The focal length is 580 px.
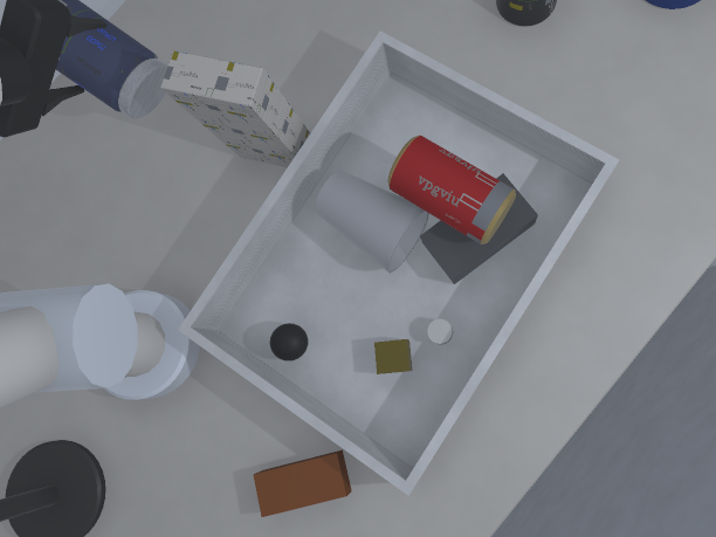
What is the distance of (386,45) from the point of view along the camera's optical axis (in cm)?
65.3

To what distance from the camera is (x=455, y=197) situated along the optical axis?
571 millimetres

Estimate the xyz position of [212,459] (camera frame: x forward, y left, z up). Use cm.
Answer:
(69.1, 16.7, -22.2)

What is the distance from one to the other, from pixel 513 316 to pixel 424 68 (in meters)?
0.294

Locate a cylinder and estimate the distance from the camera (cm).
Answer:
(440, 331), 63.5 cm

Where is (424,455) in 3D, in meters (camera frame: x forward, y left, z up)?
(0.569, -0.066, -0.185)

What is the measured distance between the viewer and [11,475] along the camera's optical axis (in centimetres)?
72.4

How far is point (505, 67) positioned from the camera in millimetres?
696

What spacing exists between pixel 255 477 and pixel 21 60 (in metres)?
0.467

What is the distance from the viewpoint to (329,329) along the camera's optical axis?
0.685 metres

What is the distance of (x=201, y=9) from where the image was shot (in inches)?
31.37

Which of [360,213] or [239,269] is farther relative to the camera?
[239,269]

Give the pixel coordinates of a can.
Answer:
[451, 188]

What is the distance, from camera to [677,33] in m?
0.659

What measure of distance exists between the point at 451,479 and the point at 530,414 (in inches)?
4.43

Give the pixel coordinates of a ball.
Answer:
(288,342)

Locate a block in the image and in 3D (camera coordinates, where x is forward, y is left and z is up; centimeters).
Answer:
(302, 483), at (63.8, 5.9, -23.4)

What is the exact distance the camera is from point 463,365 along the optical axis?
2.117 feet

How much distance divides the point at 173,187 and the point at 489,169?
1.304 ft
